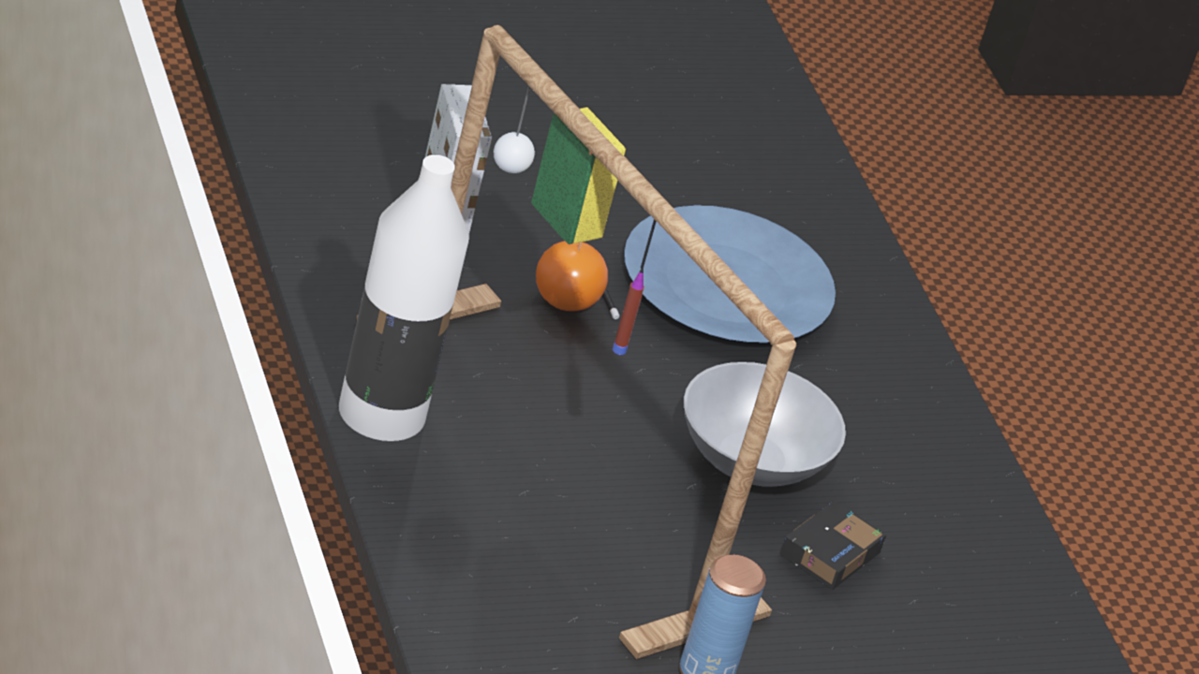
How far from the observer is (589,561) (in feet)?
11.256

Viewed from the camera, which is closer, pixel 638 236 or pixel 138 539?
pixel 138 539

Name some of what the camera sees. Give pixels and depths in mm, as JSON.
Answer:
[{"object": "ball", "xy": [513, 153], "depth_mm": 3453}, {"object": "can", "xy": [723, 616], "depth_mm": 3260}]

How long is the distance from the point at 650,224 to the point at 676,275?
2.94 inches

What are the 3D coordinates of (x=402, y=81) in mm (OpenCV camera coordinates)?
(-223, -288, 3992)

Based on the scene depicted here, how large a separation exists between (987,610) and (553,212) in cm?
58.4

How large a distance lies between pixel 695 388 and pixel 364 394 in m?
0.349

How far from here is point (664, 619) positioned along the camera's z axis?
11.060 feet

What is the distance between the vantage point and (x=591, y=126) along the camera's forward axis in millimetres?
3350

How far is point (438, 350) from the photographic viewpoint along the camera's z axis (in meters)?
3.463

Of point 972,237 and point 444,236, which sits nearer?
point 444,236

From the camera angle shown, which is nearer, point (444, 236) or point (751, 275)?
point (444, 236)

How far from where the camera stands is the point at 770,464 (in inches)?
141.62

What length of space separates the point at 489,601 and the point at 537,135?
30.56 inches

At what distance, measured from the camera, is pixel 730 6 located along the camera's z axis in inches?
167.80

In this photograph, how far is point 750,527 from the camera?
3.521m

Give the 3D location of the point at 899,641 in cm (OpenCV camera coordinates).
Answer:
(29.2, 29.6, 343.6)

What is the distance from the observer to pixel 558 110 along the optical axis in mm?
3374
